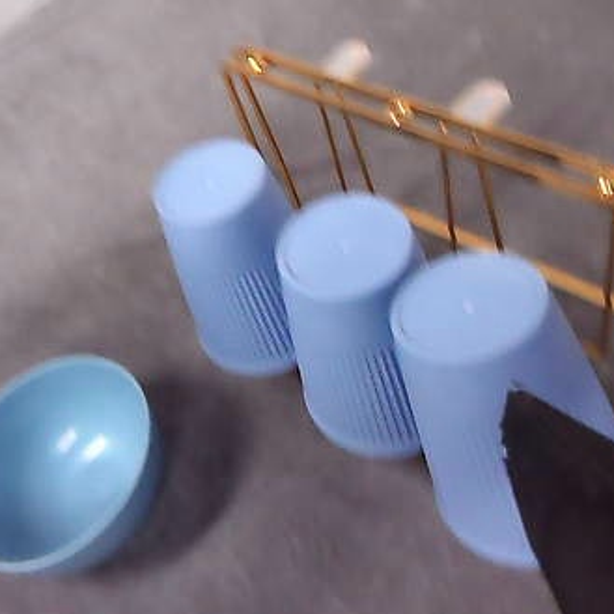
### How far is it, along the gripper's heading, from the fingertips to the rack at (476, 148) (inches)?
8.2 in or so.

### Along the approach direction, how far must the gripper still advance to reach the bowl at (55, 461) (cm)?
Estimated 30.5 cm.

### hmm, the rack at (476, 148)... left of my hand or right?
The answer is right.

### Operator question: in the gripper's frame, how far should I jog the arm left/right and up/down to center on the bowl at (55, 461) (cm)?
It's 9.0 cm left and 23.8 cm down.

